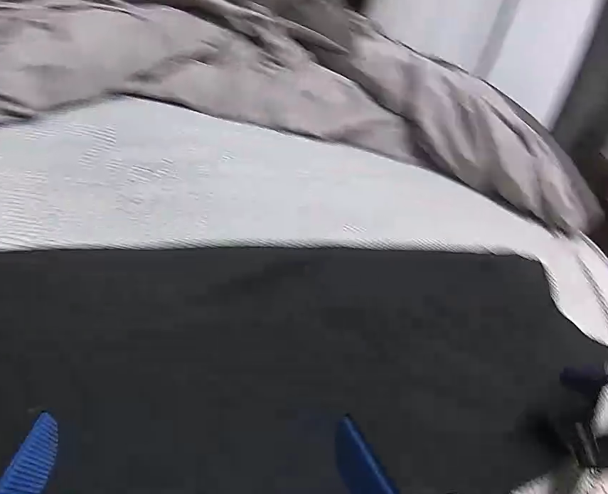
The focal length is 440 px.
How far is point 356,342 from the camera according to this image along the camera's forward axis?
14.76 inches

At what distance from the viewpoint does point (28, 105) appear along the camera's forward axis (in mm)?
494

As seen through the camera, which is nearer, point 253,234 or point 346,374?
point 346,374

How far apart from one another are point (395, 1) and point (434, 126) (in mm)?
1899

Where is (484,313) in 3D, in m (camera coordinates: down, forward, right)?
(0.070, 0.479, 0.214)

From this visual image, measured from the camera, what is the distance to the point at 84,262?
12.50 inches

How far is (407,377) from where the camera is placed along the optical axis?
1.194 ft

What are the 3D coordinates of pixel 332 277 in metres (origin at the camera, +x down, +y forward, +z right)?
(0.029, 0.427, 0.028)

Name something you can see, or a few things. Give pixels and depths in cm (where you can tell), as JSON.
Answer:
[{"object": "light grey striped bed sheet", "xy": [65, 186]}, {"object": "crumpled grey duvet", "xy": [65, 37], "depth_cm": 56.5}]

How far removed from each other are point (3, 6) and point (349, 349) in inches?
30.24

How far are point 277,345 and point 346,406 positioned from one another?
0.238 feet

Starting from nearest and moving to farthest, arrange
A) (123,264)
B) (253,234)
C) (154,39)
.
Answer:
(123,264)
(253,234)
(154,39)

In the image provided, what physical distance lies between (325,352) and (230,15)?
70.5 cm

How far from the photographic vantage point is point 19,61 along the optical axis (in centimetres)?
49.9

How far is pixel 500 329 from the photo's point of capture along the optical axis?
0.47 m

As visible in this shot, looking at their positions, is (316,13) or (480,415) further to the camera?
(316,13)

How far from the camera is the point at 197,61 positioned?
749 mm

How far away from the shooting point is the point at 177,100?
2.319 feet
